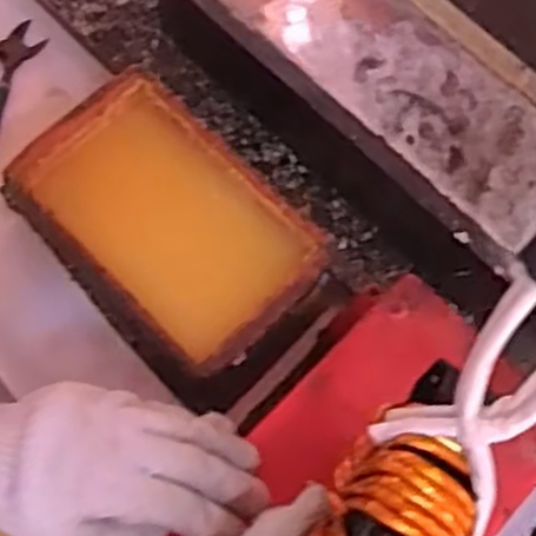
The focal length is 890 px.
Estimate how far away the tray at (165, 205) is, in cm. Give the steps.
Endpoints: (63, 117), (277, 321)
Physical size ~ 20.8 cm
Size in pixels = sqrt((277 - 63)**2 + (321 - 117)**2) = 296 px
Distance from the camera = focal length * physical size / size in pixels = 890 * 20.8 / 296 = 62.5 cm
